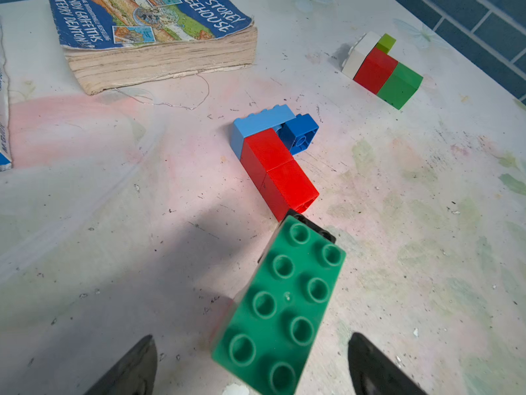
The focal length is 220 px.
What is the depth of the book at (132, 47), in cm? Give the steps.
Real size ≈ 19.1 cm
Endpoints: (63, 47), (255, 47)
Size in pixels = 255 - 63 = 192 px
Depth = focal length × real size / size in pixels = 220 × 19.1 / 192 = 21.9 cm
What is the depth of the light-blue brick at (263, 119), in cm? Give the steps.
Real size ≈ 6.6 cm
Endpoints: (230, 144), (284, 104)
Size in pixels = √((284 - 230)² + (144 - 104)²) = 67 px
Depth = focal length × real size / size in pixels = 220 × 6.6 / 67 = 21.7 cm
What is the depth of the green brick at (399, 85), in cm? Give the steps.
Real size ≈ 3.7 cm
Endpoints: (388, 78), (412, 94)
Size in pixels = √((412 - 388)² + (94 - 78)²) = 29 px
Depth = focal length × real size / size in pixels = 220 × 3.7 / 29 = 28.1 cm
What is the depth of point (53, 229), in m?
0.172
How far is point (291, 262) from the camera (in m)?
0.090
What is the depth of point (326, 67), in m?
0.317
